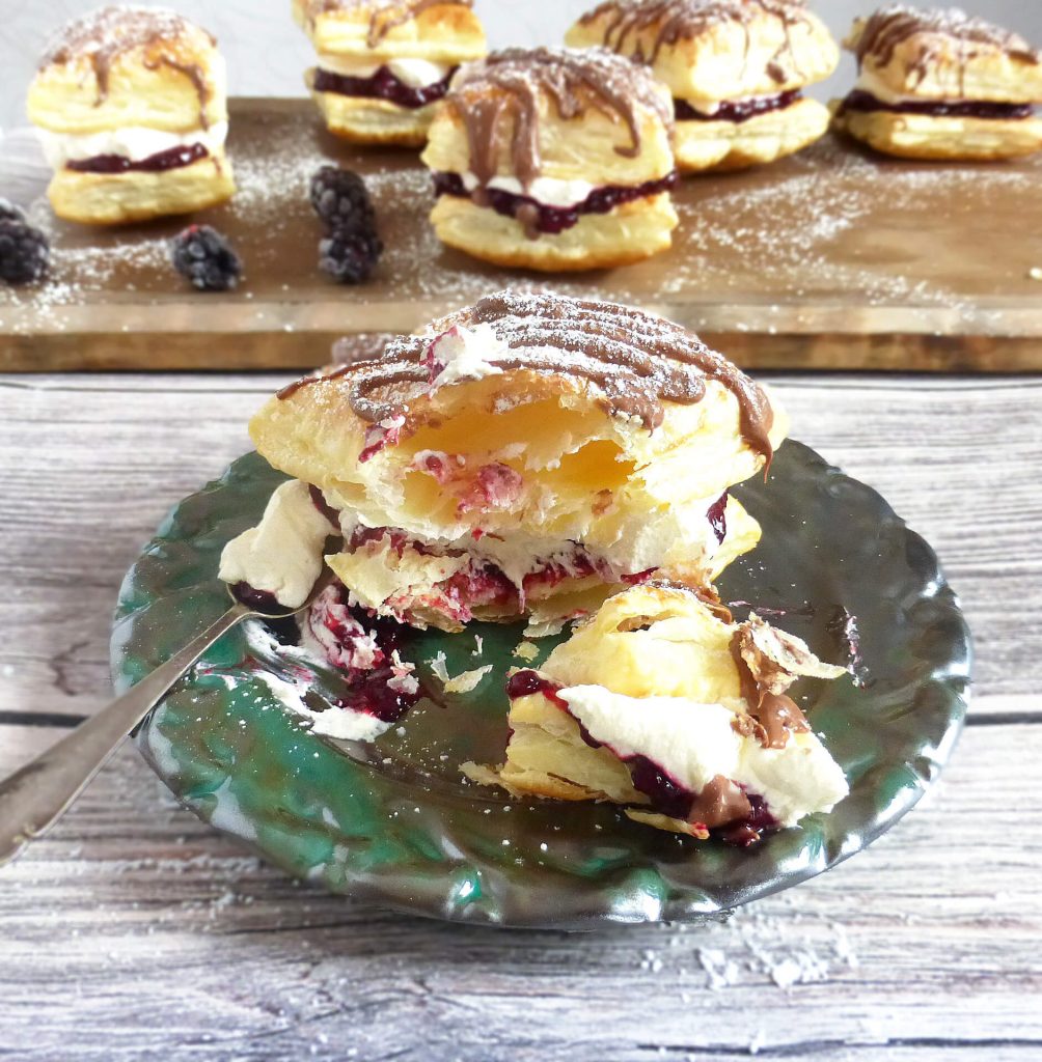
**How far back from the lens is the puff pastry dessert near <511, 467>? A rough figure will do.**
33 centimeters

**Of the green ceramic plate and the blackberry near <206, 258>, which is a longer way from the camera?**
the blackberry

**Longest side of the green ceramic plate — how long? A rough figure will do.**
15 centimeters

